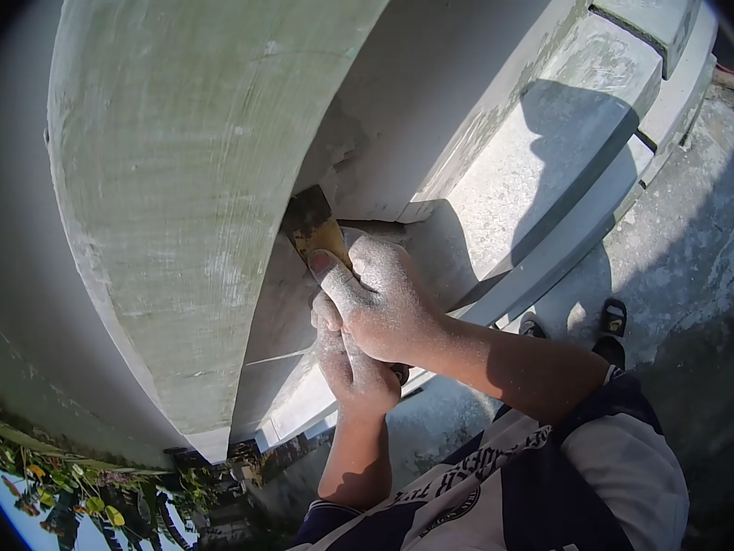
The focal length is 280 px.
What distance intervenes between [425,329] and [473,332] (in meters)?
0.048

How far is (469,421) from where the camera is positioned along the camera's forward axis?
56.46 inches

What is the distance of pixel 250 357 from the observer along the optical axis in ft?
1.220

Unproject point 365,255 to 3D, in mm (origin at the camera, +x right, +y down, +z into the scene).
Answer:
(-1, -14, 192)

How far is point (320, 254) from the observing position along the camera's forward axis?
0.199m

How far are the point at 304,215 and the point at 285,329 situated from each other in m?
0.195

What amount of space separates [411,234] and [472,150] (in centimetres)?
11.4

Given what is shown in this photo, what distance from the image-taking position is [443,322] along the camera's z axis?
20.1cm

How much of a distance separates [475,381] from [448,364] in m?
0.032

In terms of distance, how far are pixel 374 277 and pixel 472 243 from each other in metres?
0.123

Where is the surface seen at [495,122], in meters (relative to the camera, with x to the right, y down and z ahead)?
(0.115, -0.138, 0.207)

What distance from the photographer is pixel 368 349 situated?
184 mm

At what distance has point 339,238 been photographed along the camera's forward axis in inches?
8.05

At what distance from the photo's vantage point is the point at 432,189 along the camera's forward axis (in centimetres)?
25.1

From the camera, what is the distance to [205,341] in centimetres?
12.6

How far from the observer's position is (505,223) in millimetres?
227

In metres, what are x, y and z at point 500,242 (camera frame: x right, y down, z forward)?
(0.120, -0.030, 0.233)

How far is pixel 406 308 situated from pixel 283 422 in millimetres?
757
